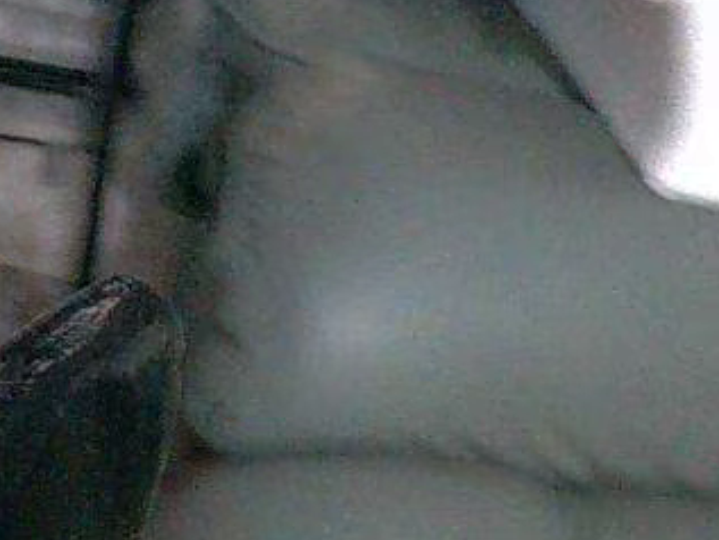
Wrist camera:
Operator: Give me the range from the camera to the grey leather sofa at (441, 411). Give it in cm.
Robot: Roughly 51.6 cm
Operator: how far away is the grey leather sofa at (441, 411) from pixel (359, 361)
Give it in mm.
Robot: Roughly 59 mm
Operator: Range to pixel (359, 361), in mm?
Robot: Roughly 494 mm
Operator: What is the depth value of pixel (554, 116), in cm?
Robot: Roughly 60.6 cm
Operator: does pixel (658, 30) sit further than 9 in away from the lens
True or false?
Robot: True
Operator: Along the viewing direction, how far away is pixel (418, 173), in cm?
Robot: Roughly 53.1 cm
